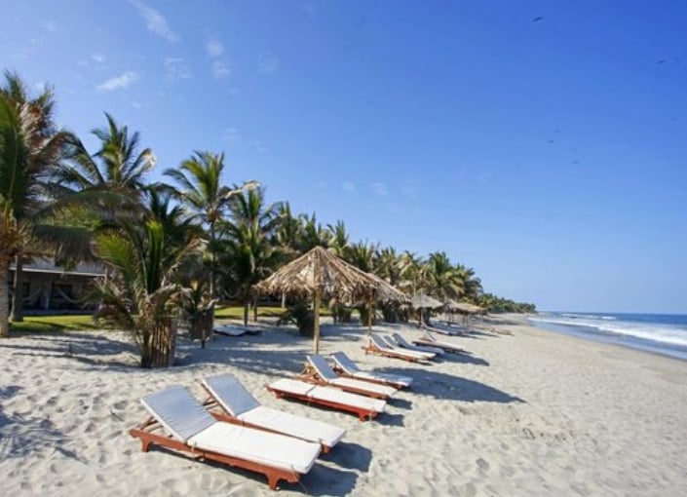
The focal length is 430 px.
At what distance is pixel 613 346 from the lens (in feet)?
94.1

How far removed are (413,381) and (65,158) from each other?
42.6 feet

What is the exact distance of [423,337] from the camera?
16984 millimetres

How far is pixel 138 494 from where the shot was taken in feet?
12.3

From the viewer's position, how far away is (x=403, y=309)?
30.8 m

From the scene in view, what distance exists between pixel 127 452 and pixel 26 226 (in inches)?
339

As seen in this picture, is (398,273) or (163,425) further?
(398,273)

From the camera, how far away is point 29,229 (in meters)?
10.7

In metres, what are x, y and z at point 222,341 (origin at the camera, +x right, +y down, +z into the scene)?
(-3.64, 2.80, 13.01)

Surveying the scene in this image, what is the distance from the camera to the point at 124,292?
862cm

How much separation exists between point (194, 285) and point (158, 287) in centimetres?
874

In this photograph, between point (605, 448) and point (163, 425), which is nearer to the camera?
point (163, 425)

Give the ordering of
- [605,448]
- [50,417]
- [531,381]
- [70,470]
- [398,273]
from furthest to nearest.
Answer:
[398,273]
[531,381]
[605,448]
[50,417]
[70,470]

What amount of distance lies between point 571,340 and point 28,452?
3375 centimetres

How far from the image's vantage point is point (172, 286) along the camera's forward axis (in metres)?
8.67

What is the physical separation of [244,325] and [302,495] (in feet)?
42.9

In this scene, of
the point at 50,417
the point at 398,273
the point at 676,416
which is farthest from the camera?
the point at 398,273

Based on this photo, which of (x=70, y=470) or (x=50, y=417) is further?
(x=50, y=417)

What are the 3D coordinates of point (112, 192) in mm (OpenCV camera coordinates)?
(-6262, -1519, 11703)

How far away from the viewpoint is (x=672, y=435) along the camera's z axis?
7.82 m

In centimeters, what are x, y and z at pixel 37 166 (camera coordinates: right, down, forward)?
(-778, -209, 1098)

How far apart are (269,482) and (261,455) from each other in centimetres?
25

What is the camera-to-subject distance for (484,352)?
54.2 feet
